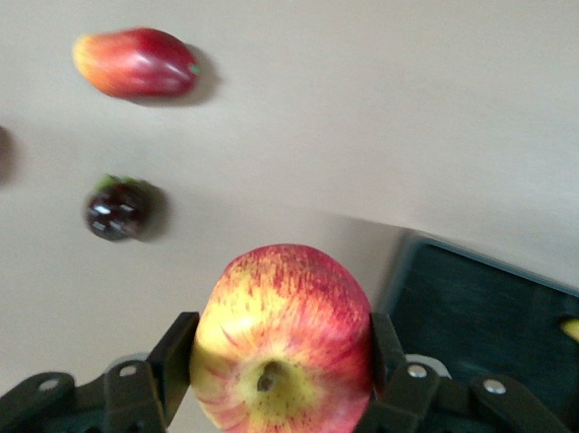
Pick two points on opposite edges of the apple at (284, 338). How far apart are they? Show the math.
Actual size ≈ 6.1 cm
Edge pixels: (195, 338), (370, 338)
Apparent size = 370 - 195 = 175 px
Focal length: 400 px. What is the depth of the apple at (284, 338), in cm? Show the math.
Depth = focal length × actual size / apparent size = 400 × 6.1 / 175 = 13.9 cm
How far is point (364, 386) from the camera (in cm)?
13.5
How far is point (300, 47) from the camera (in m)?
0.382
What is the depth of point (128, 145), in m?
0.414
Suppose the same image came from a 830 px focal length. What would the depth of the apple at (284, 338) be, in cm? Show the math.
Depth = focal length × actual size / apparent size = 830 × 6.1 / 175 = 28.9 cm
